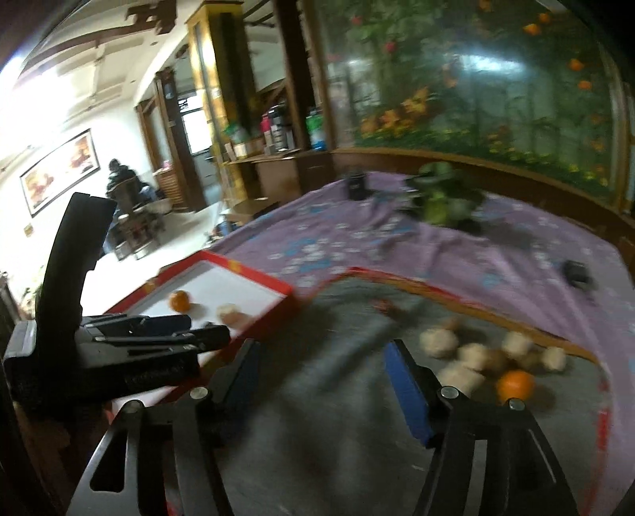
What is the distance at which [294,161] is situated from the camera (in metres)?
1.449

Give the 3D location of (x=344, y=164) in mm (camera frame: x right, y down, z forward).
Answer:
(153, -757, 1434)

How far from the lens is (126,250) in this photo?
2.707 m

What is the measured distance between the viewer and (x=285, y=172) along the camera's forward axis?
1.548 metres

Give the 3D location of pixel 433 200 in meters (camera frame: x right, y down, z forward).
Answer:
(0.201, -0.146, 0.385)

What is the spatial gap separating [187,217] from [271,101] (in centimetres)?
236.3

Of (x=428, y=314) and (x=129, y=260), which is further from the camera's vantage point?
(x=129, y=260)

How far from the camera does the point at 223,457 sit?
15.6 centimetres

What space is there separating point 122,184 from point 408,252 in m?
3.083

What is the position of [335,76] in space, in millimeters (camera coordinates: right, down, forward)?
(92, -1286, 1124)

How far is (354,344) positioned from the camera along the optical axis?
237 millimetres

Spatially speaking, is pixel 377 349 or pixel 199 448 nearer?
pixel 199 448

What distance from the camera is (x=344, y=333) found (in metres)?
0.253

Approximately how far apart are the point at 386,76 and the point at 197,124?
151.96 inches

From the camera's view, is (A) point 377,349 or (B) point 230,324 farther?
(B) point 230,324

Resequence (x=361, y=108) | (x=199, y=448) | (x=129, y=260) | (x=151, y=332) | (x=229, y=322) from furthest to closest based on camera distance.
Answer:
1. (x=129, y=260)
2. (x=361, y=108)
3. (x=229, y=322)
4. (x=151, y=332)
5. (x=199, y=448)

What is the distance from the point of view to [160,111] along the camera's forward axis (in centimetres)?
240.1

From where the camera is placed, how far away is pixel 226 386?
7.5 centimetres

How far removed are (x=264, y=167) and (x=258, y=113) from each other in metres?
0.723

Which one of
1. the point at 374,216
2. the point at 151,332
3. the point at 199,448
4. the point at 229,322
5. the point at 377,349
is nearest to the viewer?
the point at 199,448

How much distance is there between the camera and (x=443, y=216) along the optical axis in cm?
37.5

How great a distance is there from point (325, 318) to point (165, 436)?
0.737ft

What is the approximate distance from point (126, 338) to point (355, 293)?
24.2 cm
